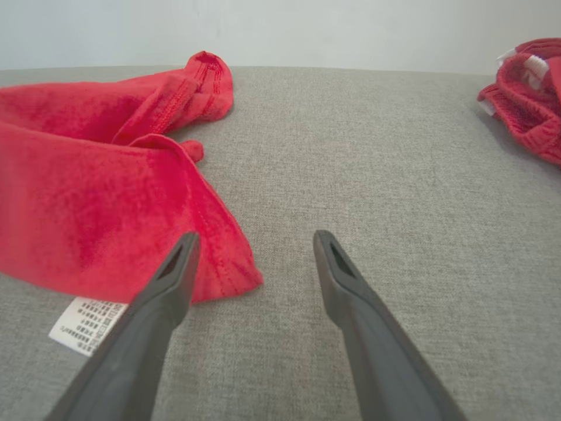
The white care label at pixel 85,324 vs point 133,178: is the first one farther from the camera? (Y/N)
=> N
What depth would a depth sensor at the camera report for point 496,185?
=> 7.4 in
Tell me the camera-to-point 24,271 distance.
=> 4.7 in
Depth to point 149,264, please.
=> 4.9 in
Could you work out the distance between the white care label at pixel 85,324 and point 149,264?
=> 1.4 in
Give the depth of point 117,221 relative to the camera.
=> 5.1 in
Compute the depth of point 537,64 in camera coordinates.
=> 8.4 in
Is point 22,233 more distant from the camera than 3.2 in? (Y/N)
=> Y
